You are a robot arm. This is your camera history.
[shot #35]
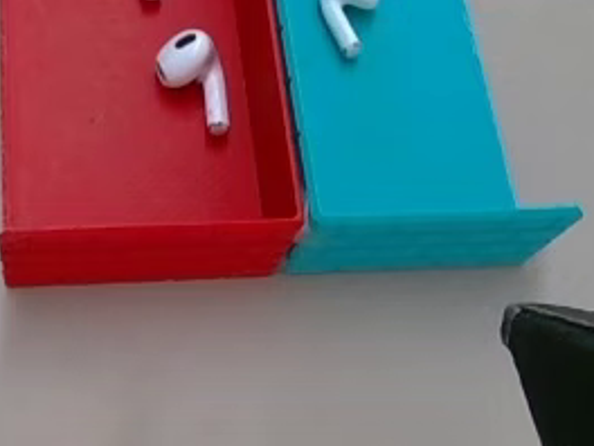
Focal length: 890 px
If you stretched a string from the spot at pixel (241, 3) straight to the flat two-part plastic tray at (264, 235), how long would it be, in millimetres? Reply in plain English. Around 85 mm, point to point.
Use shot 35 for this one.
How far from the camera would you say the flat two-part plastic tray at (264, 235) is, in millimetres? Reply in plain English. Estimated at 217 mm.
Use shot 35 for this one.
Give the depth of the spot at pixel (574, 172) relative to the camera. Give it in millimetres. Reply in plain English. About 280 mm.
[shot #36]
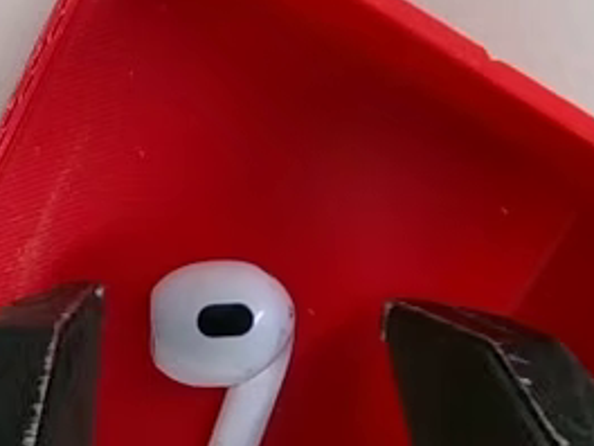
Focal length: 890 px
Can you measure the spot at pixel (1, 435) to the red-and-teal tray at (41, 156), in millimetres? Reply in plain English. About 45 mm apart.
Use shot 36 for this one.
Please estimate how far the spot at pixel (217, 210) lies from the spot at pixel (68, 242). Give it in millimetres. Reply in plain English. Roughly 18 mm.
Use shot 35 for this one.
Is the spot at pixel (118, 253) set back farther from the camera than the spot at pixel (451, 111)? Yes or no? no
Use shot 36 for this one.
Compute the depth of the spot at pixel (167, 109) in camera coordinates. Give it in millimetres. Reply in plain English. 104 mm.
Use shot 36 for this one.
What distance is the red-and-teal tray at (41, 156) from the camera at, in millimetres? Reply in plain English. The red-and-teal tray at (41, 156) sits about 103 mm away.
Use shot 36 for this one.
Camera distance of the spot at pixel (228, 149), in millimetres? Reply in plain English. About 107 mm.
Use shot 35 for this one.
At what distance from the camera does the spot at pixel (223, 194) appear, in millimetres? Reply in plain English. 245 mm, roughly.
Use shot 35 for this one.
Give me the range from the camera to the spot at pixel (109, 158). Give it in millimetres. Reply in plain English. The depth is 243 mm.
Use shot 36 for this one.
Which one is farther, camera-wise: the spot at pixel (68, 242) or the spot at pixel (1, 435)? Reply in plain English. It's the spot at pixel (68, 242).
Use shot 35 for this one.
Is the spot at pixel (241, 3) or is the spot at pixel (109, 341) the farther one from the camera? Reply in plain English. The spot at pixel (241, 3) is more distant.
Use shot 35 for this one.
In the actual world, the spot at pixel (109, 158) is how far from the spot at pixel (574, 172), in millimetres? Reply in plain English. Around 140 mm.
